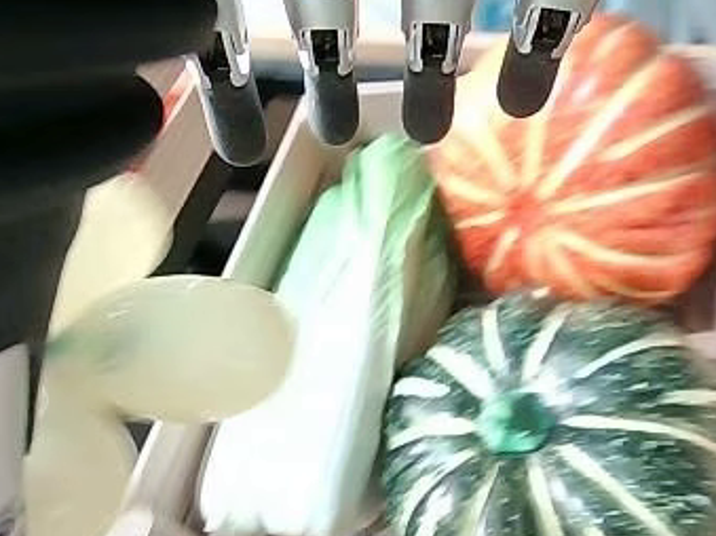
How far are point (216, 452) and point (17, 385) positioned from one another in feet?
1.371

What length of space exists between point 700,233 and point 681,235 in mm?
16

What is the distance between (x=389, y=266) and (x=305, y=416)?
119 mm

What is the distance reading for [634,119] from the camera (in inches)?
16.45

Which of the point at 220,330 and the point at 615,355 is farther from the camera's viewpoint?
the point at 615,355

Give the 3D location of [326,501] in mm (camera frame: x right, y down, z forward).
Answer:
(-20, 145, 410)

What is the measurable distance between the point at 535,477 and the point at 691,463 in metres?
0.082

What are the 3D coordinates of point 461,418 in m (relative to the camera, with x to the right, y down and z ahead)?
(0.063, 0.092, 0.401)

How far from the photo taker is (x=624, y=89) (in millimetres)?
421

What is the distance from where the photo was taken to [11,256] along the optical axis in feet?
0.192

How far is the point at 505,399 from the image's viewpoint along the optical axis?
390mm

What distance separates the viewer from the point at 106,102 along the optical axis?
0.059 metres

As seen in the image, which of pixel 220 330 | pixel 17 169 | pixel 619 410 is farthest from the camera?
pixel 619 410

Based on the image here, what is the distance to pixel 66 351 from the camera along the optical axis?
0.137 meters

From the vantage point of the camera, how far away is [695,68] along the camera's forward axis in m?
0.429

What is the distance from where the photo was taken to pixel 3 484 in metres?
0.069

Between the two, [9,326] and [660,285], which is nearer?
[9,326]

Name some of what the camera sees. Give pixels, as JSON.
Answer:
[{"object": "green striped pumpkin", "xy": [558, 467]}]
